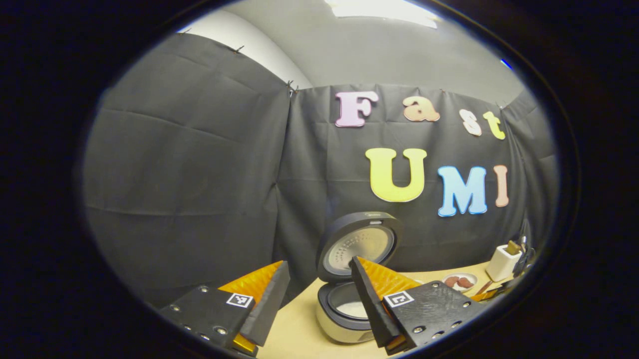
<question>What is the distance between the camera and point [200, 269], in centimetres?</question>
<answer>Depth: 43.4cm.</answer>
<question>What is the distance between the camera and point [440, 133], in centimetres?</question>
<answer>Depth: 72.1cm.</answer>
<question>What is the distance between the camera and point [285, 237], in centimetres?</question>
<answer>Depth: 90.7cm.</answer>
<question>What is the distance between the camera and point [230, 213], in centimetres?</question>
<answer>Depth: 65.4cm.</answer>
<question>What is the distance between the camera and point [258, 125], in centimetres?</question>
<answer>Depth: 85.7cm.</answer>
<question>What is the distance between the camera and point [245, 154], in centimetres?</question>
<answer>Depth: 77.2cm.</answer>
